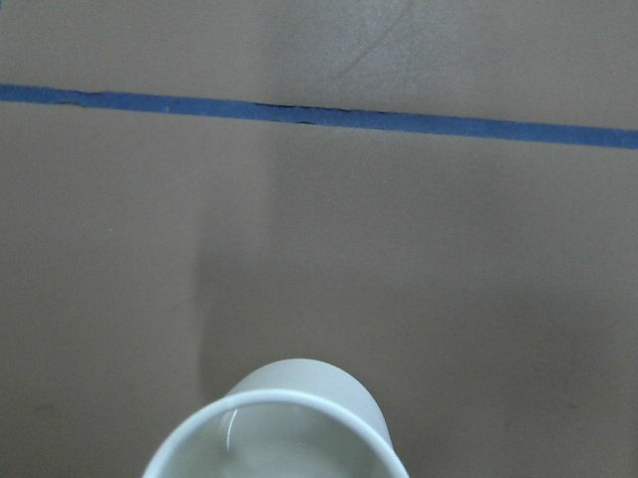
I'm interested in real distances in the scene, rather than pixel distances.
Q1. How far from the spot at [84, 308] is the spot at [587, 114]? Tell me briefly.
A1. Roughly 28.7 cm.

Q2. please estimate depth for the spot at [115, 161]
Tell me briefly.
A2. Around 25.6 cm.

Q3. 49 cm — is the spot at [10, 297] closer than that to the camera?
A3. Yes.

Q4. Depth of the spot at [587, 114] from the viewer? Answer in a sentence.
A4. I'd say 23.8 cm.

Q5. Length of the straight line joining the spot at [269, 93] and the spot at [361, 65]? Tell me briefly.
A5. About 5.2 cm.

